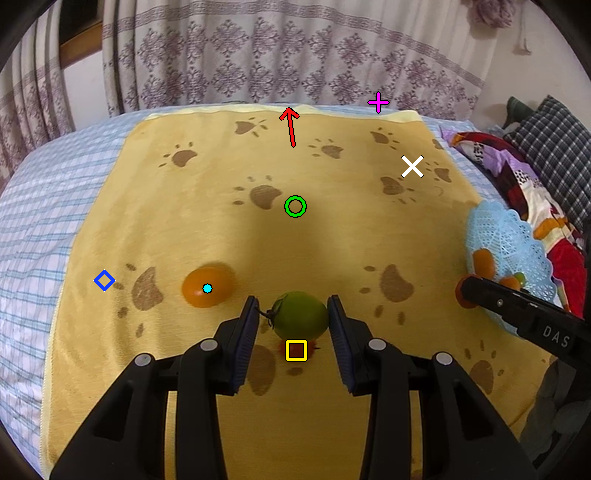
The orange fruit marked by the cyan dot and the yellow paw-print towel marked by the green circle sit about 14.5 cm from each other.
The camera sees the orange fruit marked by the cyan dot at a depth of 17.5 cm.
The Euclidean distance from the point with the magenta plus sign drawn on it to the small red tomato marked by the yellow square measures 95.4 cm.
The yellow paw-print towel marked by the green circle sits 27.1 cm from the camera.
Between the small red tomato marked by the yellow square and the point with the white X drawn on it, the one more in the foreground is the small red tomato marked by the yellow square.
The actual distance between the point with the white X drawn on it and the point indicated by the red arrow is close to 27.8 cm.
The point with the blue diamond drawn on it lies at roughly 16.8 cm from the camera.
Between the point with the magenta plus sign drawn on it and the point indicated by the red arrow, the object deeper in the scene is the point with the magenta plus sign drawn on it.
